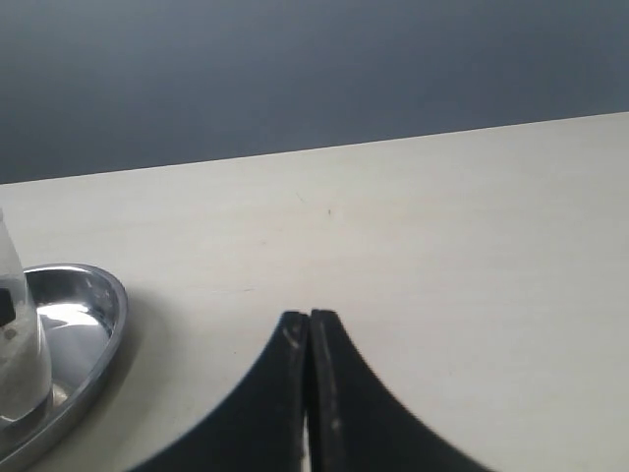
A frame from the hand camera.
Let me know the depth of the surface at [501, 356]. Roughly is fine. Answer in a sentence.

Relative to the camera, the surface at [501, 356] sits at a depth of 31 cm.

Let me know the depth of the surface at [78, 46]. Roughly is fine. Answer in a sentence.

Relative to the camera, the surface at [78, 46] sits at a depth of 77 cm.

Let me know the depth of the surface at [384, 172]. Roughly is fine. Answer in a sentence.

Relative to the camera, the surface at [384, 172] sits at a depth of 53 cm.

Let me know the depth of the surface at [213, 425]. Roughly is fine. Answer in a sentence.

Relative to the camera, the surface at [213, 425] sits at a depth of 7 cm.

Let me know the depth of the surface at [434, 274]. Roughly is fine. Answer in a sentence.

Relative to the camera, the surface at [434, 274] sits at a depth of 38 cm.

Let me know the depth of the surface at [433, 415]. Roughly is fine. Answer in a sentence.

Relative to the camera, the surface at [433, 415] sits at a depth of 28 cm.

